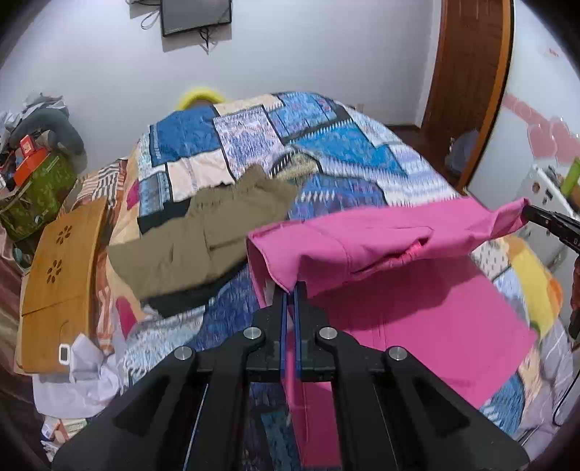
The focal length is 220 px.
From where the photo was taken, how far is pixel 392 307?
0.197 meters

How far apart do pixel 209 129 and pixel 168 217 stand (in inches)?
12.78

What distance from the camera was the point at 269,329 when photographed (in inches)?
3.43

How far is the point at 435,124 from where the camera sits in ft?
5.562

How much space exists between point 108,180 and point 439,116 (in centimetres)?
257.1

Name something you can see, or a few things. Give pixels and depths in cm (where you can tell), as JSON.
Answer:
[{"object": "wooden door", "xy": [468, 83]}, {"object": "green bag", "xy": [32, 202]}, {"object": "patchwork quilt", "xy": [254, 144], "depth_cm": 59.4}, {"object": "pink pants", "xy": [381, 250]}, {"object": "wooden lap table", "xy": [57, 282]}]

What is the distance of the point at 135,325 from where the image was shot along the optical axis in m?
0.259

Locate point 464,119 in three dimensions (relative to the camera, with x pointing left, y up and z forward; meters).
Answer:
(-1.586, 1.053, 1.348)

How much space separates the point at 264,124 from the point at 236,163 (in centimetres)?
17.0

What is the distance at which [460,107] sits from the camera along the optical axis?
133.3 centimetres

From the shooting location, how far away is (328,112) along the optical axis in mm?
614

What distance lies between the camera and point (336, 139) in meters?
0.578

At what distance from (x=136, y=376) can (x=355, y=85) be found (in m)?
2.017

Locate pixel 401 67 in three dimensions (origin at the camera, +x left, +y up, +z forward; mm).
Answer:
(-1008, 1523, 1408)

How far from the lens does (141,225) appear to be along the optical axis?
0.393 metres

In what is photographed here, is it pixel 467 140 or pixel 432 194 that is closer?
pixel 432 194

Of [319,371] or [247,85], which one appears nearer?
[319,371]

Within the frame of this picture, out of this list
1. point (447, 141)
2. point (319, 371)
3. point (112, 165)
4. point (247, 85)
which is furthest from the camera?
point (447, 141)
